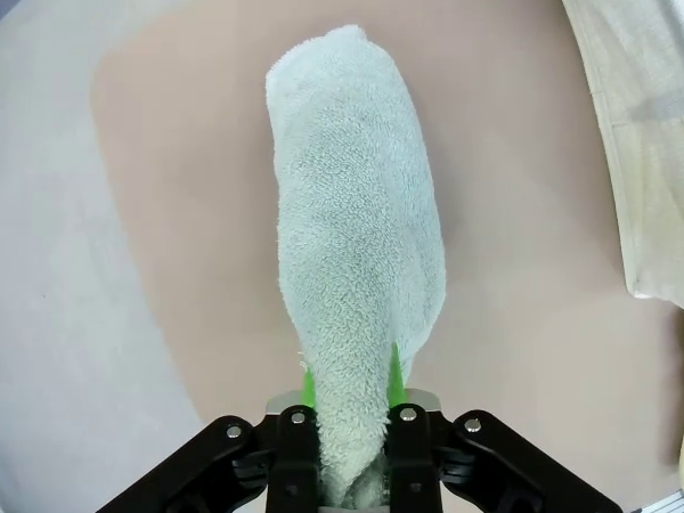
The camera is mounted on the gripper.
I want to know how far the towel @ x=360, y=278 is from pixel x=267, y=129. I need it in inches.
7.1in

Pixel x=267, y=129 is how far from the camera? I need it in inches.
11.0in

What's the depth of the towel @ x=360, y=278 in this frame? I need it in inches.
5.5in

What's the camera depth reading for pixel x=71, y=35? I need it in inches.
11.0in

